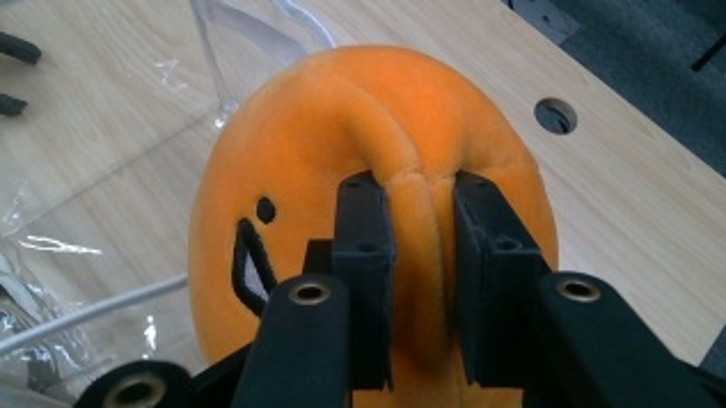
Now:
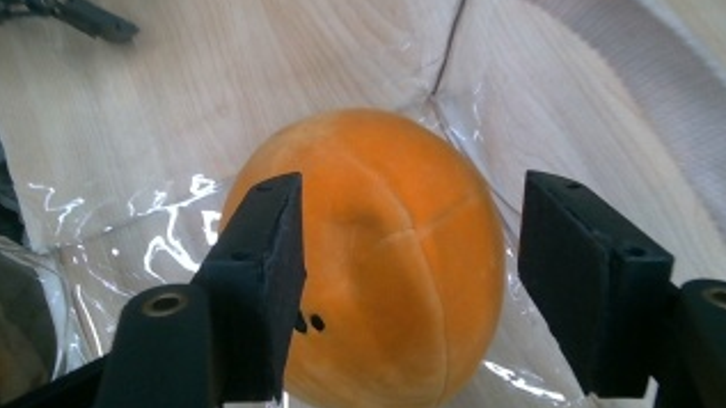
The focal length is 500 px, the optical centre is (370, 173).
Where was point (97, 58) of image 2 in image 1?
[0, 127]
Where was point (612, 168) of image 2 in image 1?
hidden
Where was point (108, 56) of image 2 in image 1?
[8, 125]
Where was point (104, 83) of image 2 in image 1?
[8, 140]
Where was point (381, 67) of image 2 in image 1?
[189, 96]
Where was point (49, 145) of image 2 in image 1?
out of view
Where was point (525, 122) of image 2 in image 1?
hidden
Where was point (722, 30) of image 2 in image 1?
[377, 40]
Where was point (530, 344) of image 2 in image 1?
hidden
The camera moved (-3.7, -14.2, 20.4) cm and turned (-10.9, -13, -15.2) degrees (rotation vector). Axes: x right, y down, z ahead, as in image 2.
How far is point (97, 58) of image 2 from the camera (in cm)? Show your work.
Same point in image 1: (0, 127)
Lens distortion: small
With the camera's turn undone = (0, 127) rotated by (10.9, 13, 15.2) degrees = (172, -35)
Disparity in y = -35 - 58 = -93 px
Pixels from centre = -35 - 173 = -208 px
Depth = (focal length * move down - pixels from centre * move ahead) / disparity = (500 * (-14.2) - (-208) * 20.4) / (-93) = (-7100 - (-4243.2)) / (-93) = -2856.8 / (-93) = 30.7 cm
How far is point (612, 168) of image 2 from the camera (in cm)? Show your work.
Same point in image 1: hidden, so can't triangulate
Depth ~ 28.9 cm
